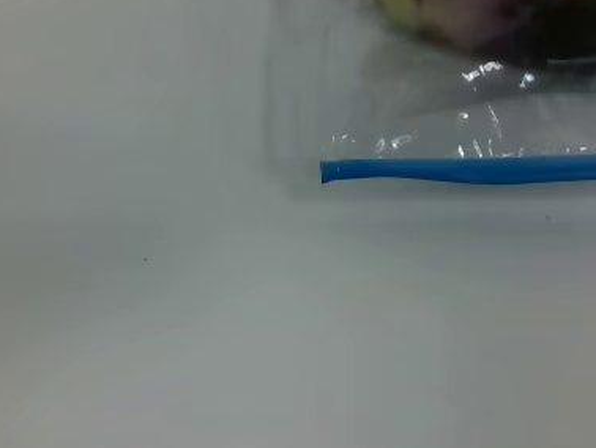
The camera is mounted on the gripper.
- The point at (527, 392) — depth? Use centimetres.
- roughly 41.3 centimetres
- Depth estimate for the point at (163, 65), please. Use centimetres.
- roughly 47.3 centimetres
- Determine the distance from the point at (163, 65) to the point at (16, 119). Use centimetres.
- roughly 7.5 centimetres
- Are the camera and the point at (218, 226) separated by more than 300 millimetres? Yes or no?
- yes
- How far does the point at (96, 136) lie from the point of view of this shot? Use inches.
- roughly 17.7 inches
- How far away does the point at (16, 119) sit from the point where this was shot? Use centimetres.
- roughly 44.9 centimetres
